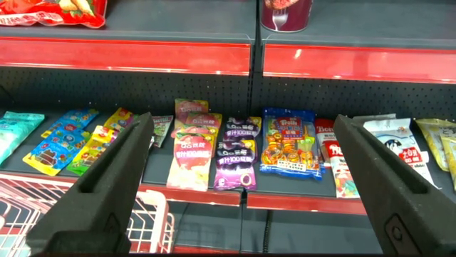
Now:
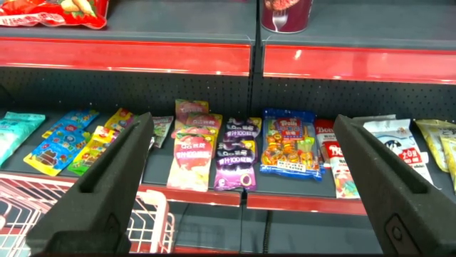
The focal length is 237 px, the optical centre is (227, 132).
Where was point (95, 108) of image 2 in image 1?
[94, 108]
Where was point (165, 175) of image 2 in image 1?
[165, 174]
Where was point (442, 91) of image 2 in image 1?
[443, 90]
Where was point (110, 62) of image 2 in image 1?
[110, 62]
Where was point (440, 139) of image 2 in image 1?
[440, 138]
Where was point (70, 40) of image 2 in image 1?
[69, 39]
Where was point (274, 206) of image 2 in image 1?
[274, 206]
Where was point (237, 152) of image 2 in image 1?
[237, 151]
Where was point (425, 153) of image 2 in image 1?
[425, 153]
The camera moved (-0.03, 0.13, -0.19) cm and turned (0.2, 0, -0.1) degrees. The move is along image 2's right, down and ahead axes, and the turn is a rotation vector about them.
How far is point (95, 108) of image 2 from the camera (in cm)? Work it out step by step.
Same point in image 1: (94, 108)
Lens distortion: small
With the camera's turn undone = (94, 108) rotated by (-0.2, 0, 0.1) degrees = (94, 109)
Parallax in x = 94 - 95 = -1 px, too small to triangulate
Depth by eye: about 86.1 cm
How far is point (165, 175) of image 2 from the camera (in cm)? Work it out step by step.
Same point in image 1: (165, 174)
Lens distortion: small
With the camera's turn undone = (165, 174) rotated by (-0.2, 0, 0.1) degrees = (165, 175)
Parallax in x = 165 - 165 = 0 px, too small to triangulate
Depth by eye: about 64.7 cm
